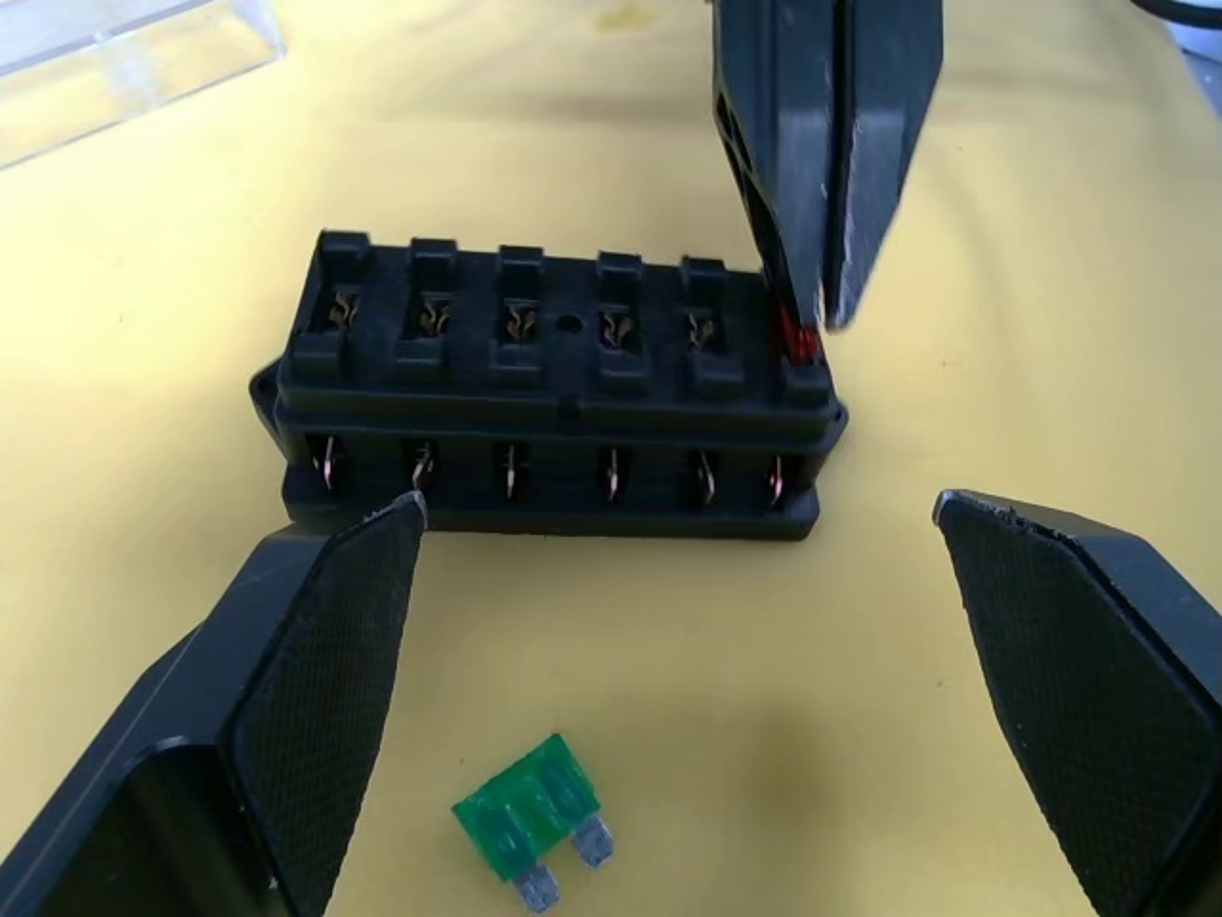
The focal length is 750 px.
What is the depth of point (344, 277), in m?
0.13
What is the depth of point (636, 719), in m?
0.12
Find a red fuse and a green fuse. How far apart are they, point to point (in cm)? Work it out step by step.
Red fuse: pixel (797, 344), depth: about 12.2 cm
Green fuse: pixel (531, 831), depth: about 10.4 cm
Difference in the image plane: about 8.2 cm
Depth difference = 12.2 - 10.4 = 1.8 cm
Straight-line distance = sqrt(difference in the image plane^2 + depth difference^2) = sqrt(8.2^2 + 1.8^2) = 8.4 cm
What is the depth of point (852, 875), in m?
0.10
